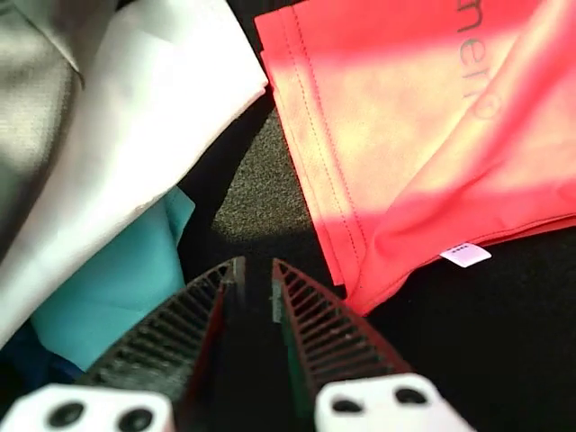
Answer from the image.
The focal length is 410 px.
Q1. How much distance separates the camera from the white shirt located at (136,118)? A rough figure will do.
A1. The camera is 18 cm from the white shirt located at (136,118).

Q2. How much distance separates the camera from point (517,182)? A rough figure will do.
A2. The camera is 20 cm from point (517,182).

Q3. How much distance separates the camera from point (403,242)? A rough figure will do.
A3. The camera is 21 cm from point (403,242).

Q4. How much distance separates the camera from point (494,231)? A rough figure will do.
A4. The camera is 21 cm from point (494,231).

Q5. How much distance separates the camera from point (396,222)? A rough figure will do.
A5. The camera is 21 cm from point (396,222).

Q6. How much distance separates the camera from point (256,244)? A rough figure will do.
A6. The camera is 22 cm from point (256,244).

